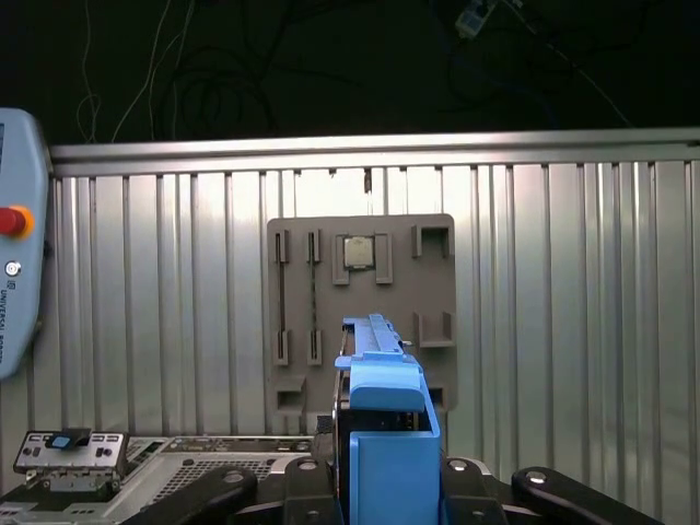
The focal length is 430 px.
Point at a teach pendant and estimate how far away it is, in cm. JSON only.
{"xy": [16, 242], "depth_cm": 46.3}
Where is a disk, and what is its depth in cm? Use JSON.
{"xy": [383, 416], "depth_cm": 10.9}
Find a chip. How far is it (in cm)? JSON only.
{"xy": [356, 252], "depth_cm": 47.3}
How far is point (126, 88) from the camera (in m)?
1.35
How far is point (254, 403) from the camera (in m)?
0.49
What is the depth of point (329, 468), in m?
0.11
